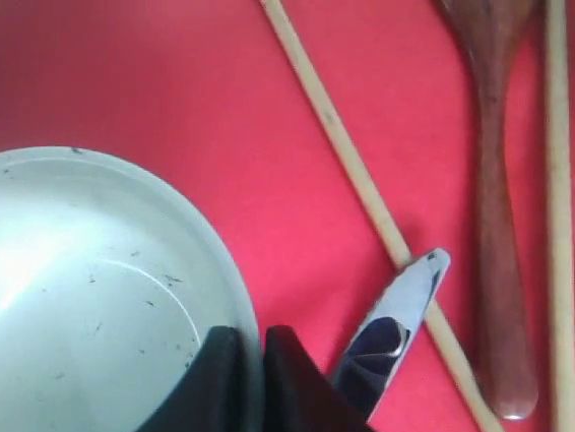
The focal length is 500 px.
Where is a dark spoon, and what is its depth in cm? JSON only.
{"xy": [493, 204], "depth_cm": 16.7}
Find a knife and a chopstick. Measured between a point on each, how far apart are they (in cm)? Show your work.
Knife: at (397, 314), depth ≈ 16.1 cm
Chopstick: at (352, 162), depth ≈ 17.8 cm
Difference across the image ≈ 5.2 cm
Depth difference = 17.8 - 16.1 = 1.7 cm
Straight-line distance = sqrt(difference across the image^2 + depth difference^2) = sqrt(5.2^2 + 1.7^2) = 5.5 cm
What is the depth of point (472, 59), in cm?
17.7
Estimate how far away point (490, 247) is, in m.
0.163
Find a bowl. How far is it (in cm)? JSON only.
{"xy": [46, 304], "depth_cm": 13.9}
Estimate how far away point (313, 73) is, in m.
0.187
